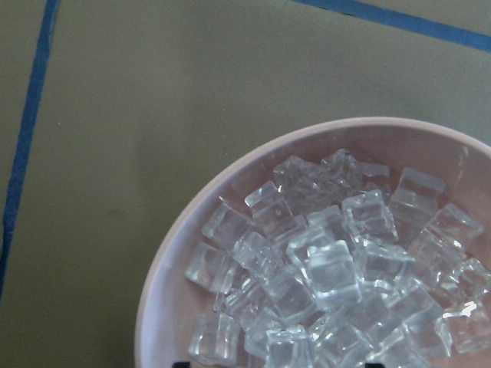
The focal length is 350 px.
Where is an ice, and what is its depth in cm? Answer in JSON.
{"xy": [215, 333], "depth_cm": 20.3}
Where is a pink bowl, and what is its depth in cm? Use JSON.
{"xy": [432, 149], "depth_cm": 16.3}
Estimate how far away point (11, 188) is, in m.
0.243
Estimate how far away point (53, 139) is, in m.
0.241
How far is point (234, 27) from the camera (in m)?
0.236
